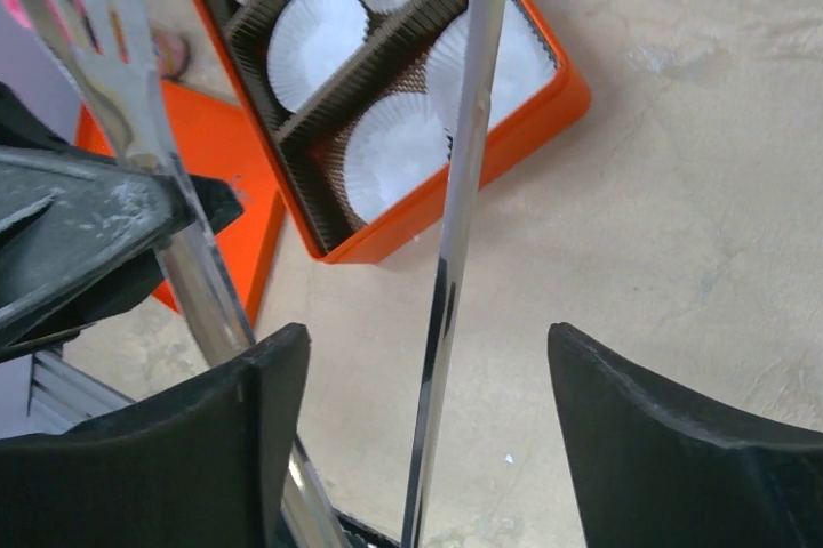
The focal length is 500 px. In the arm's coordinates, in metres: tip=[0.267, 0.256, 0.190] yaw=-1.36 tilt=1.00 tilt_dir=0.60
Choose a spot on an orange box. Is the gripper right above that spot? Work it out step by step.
Orange box: at (557, 107)
Spot straight below the gripper: (579, 307)
Offset right in the picture ≈ -0.002 m
Offset up in the picture ≈ 0.111 m
Picture right, in the arm's axes = (cos(yaw), sin(yaw)) = (cos(-1.36), sin(-1.36)) = (0.209, -0.978)
Picture up, in the arm's axes = (-sin(yaw), cos(yaw)) = (0.978, 0.209)
Move = offset right × picture right + offset up × picture up = -0.002 × (0.209, -0.978) + 0.111 × (0.978, 0.209) = (0.108, 0.025) m
Target = tip + move = (0.267, 0.256) + (0.108, 0.025) = (0.375, 0.281) m
Length of the move = √(0.108² + 0.025²) = 0.111 m
Lined up (within 0.02 m)? 0.111 ≥ 0.02, so no
